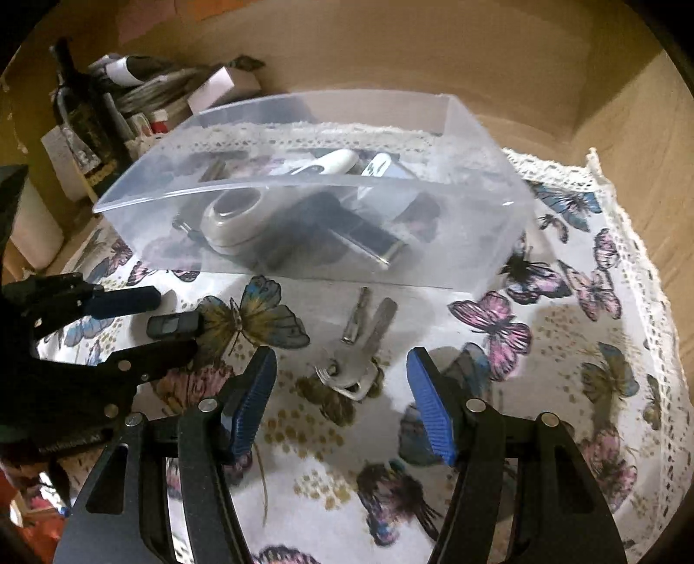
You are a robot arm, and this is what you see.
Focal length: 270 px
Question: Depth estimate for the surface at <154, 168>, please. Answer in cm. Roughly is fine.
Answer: ~17 cm

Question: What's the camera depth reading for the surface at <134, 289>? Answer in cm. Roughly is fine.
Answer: ~14 cm

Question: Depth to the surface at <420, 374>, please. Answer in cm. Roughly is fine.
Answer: ~10 cm

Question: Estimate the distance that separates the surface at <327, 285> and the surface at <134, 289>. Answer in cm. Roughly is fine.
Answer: ~13 cm

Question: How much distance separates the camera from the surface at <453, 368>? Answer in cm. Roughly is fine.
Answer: ~12 cm

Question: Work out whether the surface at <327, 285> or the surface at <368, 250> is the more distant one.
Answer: the surface at <327, 285>

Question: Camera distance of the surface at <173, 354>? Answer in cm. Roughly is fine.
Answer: ~12 cm

